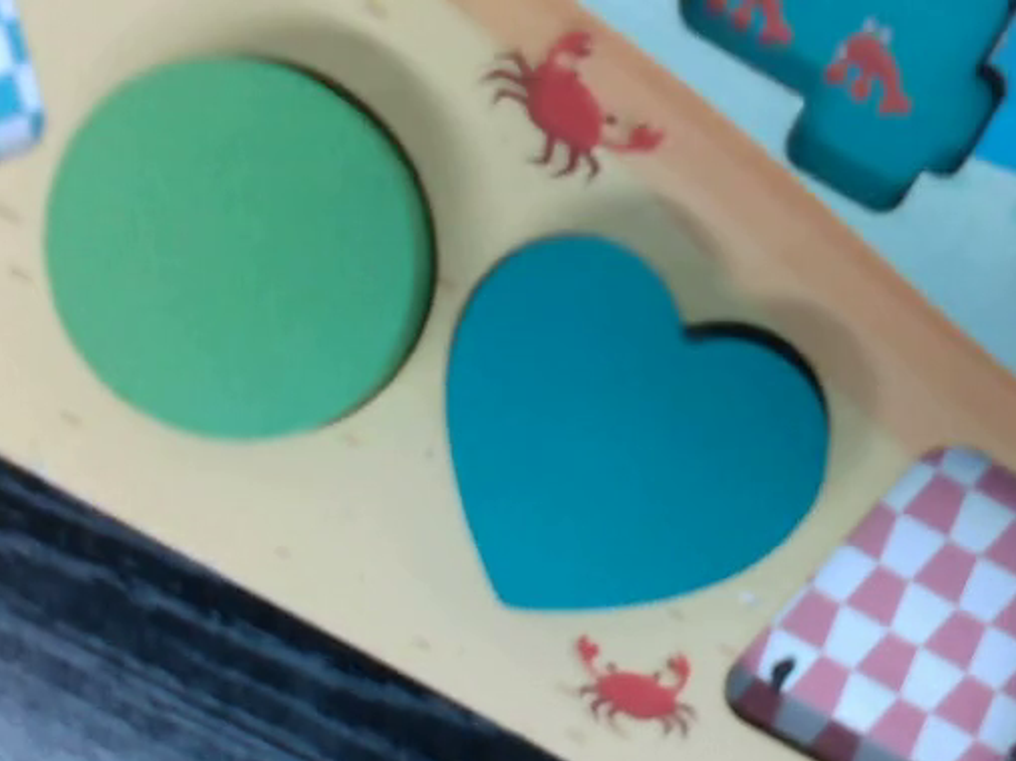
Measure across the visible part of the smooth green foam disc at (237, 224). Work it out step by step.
Real size ≈ 2.3 cm
Opposite edges: (222, 55), (257, 437)
Size in the image = √((257 - 222)² + (437 - 55)²) = 384 px
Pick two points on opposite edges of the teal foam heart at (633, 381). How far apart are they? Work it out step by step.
Real size ≈ 2.4 cm
Opposite edges: (618, 245), (657, 600)
Size in the image = √((657 - 618)² + (600 - 245)²) = 357 px
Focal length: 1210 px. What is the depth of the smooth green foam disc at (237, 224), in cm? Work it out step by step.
Depth = focal length × real size / size in the image = 1210 × 2.3 / 384 = 7.2 cm
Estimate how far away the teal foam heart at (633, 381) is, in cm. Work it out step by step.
Depth = focal length × real size / size in the image = 1210 × 2.4 / 357 = 8.1 cm
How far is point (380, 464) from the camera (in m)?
0.081
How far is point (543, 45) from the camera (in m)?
0.076
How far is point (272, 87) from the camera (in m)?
0.072
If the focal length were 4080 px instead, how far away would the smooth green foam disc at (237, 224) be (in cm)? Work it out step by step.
Depth = focal length × real size / size in the image = 4080 × 2.3 / 384 = 24.4 cm
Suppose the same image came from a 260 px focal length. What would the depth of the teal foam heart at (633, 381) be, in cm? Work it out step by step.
Depth = focal length × real size / size in the image = 260 × 2.4 / 357 = 1.7 cm
